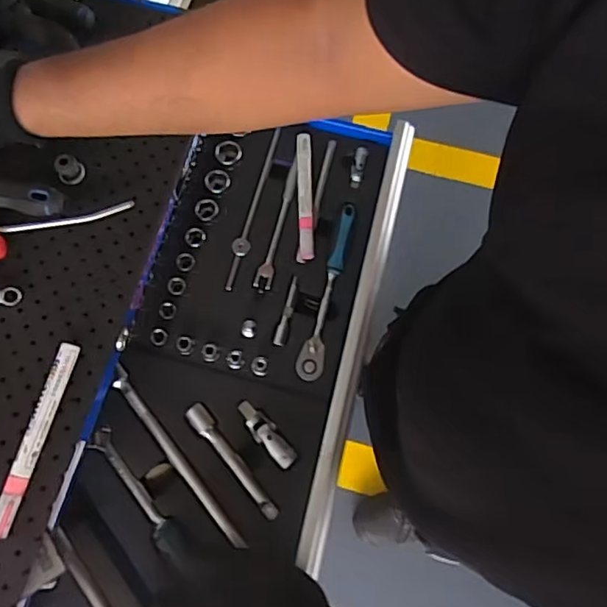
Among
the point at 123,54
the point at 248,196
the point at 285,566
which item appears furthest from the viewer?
the point at 248,196

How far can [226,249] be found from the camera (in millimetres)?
590

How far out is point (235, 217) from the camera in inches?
23.52

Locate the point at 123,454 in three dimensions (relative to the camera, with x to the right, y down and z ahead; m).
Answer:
(-0.167, 0.135, 0.544)

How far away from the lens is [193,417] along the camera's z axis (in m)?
0.550

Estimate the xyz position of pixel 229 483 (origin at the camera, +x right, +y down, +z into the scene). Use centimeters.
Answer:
(-6.9, 15.9, 54.2)

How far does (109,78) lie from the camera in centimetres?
36.8

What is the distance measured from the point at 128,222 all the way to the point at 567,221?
1.228 ft

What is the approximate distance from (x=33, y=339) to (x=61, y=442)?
0.089 m

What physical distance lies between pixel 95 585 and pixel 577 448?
41.9cm

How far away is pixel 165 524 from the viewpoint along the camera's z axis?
0.527m

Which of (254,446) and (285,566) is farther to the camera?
(254,446)

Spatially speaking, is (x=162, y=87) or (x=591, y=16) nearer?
(x=591, y=16)

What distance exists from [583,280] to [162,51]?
0.294m

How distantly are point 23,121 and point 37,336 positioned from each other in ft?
0.617

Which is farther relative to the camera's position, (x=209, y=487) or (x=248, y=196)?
(x=248, y=196)

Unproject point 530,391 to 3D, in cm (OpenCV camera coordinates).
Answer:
(12.0, 4.4, 31.4)

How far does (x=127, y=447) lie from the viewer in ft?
1.792

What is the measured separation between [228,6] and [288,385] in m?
0.342

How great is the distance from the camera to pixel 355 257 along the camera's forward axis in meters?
0.598

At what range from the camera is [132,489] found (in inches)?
21.08

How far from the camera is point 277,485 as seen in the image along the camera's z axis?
0.539m

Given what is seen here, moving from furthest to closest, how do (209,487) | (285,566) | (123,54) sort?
1. (209,487)
2. (285,566)
3. (123,54)
